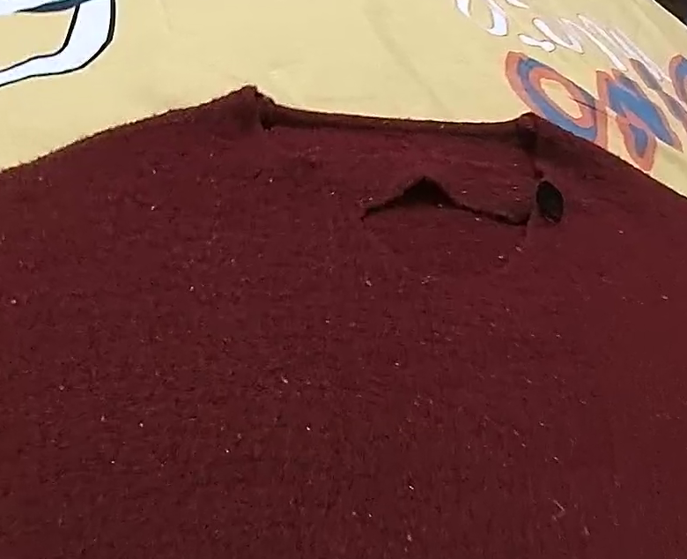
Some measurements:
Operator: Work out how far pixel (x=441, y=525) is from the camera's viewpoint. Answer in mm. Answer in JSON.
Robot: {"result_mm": 202}
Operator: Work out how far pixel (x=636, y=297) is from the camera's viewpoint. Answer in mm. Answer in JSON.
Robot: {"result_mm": 284}
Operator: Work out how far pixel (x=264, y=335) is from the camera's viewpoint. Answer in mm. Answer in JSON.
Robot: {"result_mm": 227}
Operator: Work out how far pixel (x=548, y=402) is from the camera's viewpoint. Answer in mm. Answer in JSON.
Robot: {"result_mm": 239}
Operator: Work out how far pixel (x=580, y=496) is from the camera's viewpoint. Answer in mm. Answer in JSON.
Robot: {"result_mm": 220}
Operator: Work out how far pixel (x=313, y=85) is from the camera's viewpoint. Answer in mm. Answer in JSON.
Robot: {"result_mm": 339}
